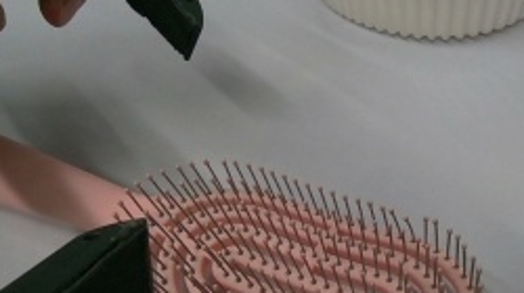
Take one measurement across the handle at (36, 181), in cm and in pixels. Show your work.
Physical size ≈ 2.5 cm
Edges: (25, 212), (47, 155)
Size in the image = √((47 − 25)² + (212 − 155)²) = 61 px
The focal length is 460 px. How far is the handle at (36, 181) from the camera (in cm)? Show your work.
Distance from the camera = focal length × physical size ÷ size in the image = 460 × 2.5 ÷ 61 = 18.9 cm
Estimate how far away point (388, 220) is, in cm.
17.5
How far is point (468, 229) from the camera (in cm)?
16.7
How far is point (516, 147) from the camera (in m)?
0.188
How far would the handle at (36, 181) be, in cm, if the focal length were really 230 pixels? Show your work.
Distance from the camera = focal length × physical size ÷ size in the image = 230 × 2.5 ÷ 61 = 9.4 cm
